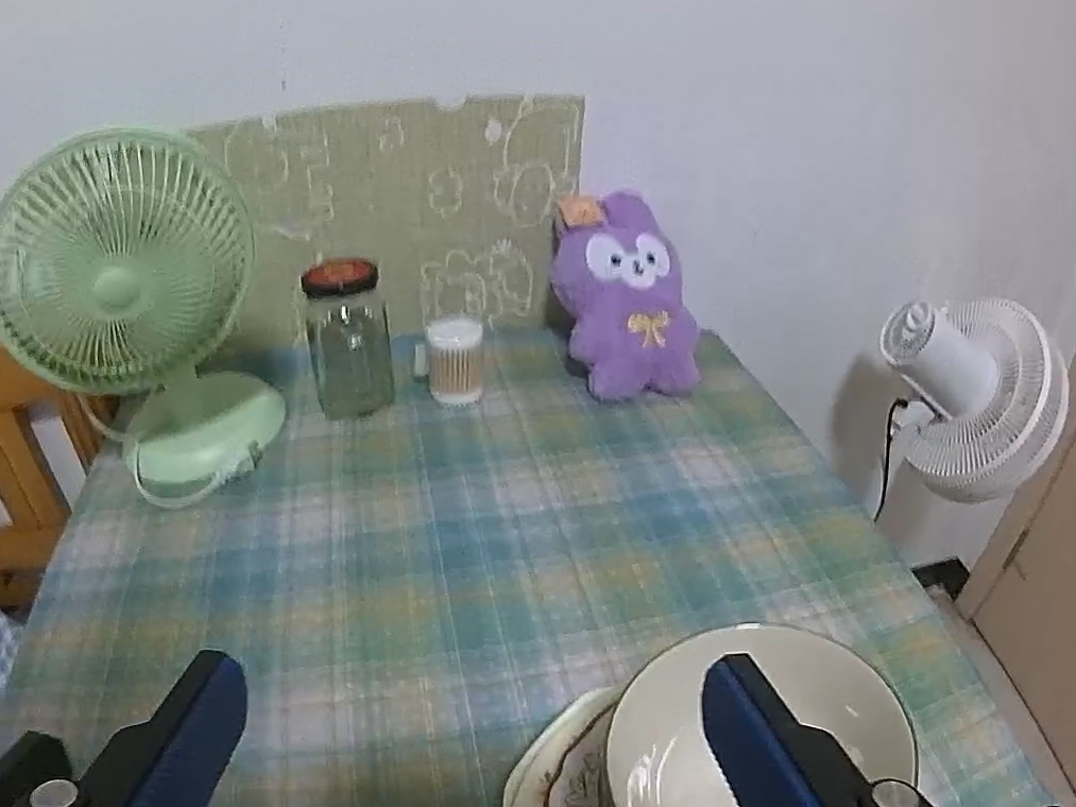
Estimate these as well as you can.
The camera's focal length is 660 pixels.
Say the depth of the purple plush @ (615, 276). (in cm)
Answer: 60.5 centimeters
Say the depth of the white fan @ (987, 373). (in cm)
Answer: 62.8 centimeters
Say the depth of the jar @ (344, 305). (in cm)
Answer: 55.5 centimeters
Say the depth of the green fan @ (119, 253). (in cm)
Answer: 38.5 centimeters
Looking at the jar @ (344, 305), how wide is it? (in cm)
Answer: 7.3 centimeters
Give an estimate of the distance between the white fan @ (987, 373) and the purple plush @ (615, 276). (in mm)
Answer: 513 millimeters
